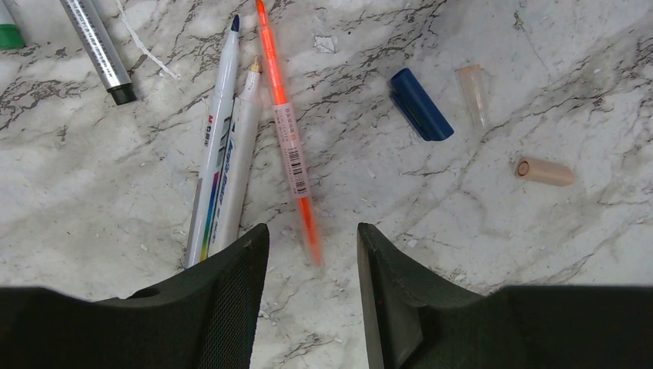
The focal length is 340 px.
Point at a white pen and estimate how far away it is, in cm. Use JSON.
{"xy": [248, 105], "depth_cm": 15.3}
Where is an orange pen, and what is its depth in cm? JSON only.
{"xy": [284, 111], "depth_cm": 15.7}
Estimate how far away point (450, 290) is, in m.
0.076
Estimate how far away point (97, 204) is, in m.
0.169
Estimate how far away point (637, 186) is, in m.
0.215
